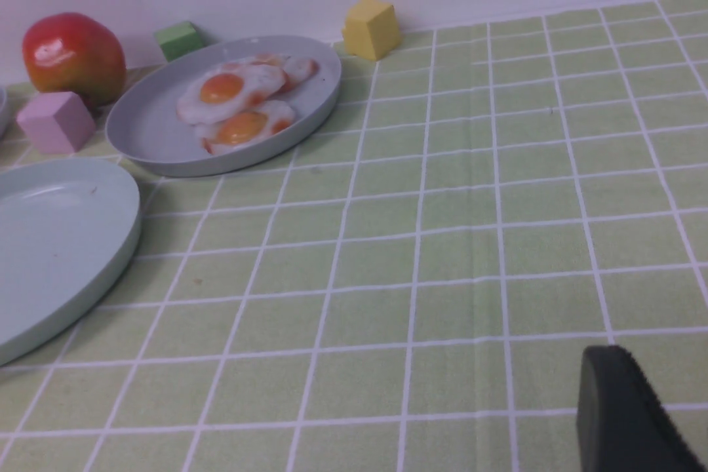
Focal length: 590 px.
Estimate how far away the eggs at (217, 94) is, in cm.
45.9
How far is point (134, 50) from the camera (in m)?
0.574
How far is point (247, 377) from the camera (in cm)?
29.1
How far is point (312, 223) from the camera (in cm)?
36.9
